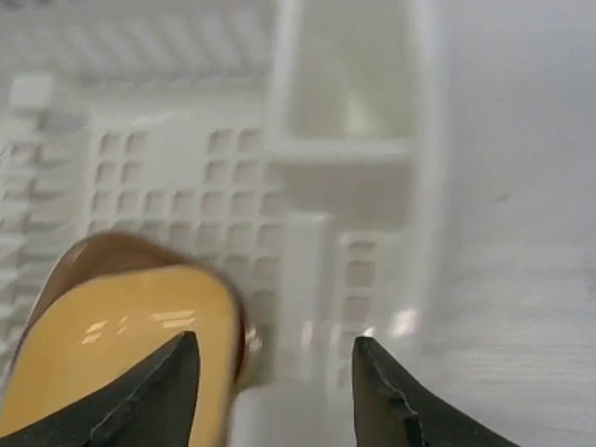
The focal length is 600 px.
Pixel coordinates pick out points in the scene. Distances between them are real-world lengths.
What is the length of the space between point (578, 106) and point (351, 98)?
15.0 cm

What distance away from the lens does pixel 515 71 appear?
385 millimetres

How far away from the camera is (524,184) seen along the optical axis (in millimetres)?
363

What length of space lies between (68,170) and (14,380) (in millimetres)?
168

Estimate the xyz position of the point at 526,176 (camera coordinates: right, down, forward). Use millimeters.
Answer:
(137, -28, 364)

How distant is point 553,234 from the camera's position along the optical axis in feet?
1.149

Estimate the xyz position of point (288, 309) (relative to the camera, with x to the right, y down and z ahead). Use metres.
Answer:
(-0.005, 0.050, 0.346)

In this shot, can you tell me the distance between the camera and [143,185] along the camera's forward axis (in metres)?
0.429

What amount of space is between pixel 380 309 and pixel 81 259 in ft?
0.599

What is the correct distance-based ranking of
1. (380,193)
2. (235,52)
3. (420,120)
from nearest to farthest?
(420,120) < (380,193) < (235,52)

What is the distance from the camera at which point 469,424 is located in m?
0.088

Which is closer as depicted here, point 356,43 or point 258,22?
point 356,43

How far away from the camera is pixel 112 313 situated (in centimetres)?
33.9

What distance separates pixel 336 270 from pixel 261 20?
5.78 inches

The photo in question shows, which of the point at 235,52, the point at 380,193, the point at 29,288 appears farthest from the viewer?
the point at 29,288

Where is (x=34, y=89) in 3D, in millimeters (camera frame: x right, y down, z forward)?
(-181, -92, 422)

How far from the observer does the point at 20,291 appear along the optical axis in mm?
435

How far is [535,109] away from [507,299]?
11.9cm

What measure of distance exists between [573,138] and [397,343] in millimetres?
230

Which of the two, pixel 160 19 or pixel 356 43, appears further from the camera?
pixel 160 19

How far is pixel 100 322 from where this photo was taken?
1.115 ft

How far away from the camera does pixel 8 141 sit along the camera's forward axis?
18.54 inches

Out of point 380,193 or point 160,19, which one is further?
point 160,19
